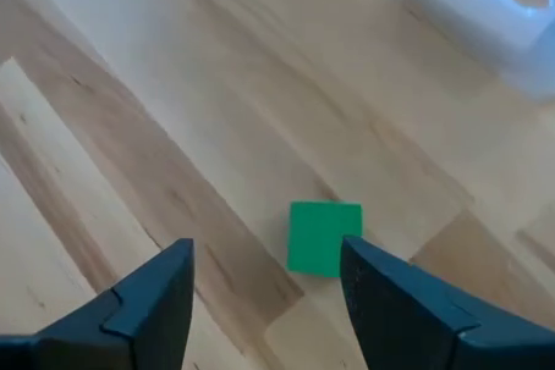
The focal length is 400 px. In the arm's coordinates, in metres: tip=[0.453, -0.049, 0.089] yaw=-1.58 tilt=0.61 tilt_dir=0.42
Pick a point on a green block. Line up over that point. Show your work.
Green block: pixel (325, 220)
Where the gripper would land: (298, 255)
Gap right in the image ~ 0.012 m
Gap up in the image ~ 0.014 m
Image right, in the arm's axes = (cos(yaw), sin(yaw)) = (cos(-1.58), sin(-1.58)) = (-0.009, -1.000)
Image up, in the arm's axes = (-sin(yaw), cos(yaw)) = (1.000, -0.009)
Move = gap right * image right + gap up * image up = 0.012 * (-0.009, -1.000) + 0.014 * (1.000, -0.009) = (0.014, -0.012) m
New position = tip + move = (0.453, -0.049) + (0.014, -0.012) = (0.467, -0.061) m
Distance to move = sqrt(0.014**2 + (-0.012)**2) = 0.018 m
Lined up to begin with (within 0.02 m)? 0.018 < 0.02, so yes
